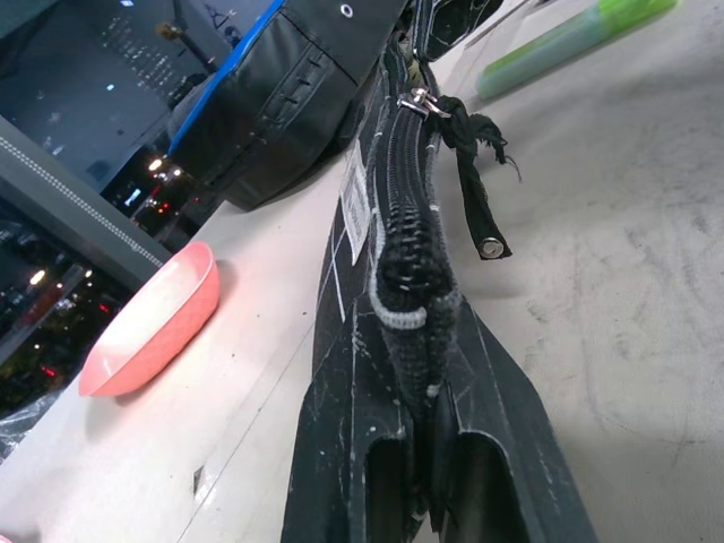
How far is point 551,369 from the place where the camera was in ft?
0.44

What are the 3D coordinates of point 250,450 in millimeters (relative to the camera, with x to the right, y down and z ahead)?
(-52, 82, 210)

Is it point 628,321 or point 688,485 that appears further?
point 628,321

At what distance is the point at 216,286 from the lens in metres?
0.36

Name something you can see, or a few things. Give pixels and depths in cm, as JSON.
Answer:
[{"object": "highlighter", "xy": [566, 44], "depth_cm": 25.8}]

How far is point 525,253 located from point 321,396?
13.3 cm

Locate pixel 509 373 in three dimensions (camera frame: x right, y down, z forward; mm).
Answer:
(22, 14, 67)

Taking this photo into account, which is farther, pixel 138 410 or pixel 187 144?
pixel 187 144

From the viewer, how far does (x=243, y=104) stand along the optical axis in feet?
1.23

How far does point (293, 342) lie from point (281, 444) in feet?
0.22

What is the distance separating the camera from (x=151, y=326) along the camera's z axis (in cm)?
42.2

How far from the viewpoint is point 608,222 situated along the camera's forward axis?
0.525 ft

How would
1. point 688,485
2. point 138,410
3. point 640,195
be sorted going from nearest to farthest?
point 688,485
point 640,195
point 138,410

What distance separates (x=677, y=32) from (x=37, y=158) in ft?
2.68

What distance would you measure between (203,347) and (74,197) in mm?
557

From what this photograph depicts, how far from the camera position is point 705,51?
0.19 meters

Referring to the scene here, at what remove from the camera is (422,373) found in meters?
0.06

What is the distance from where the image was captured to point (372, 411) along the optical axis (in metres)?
0.06
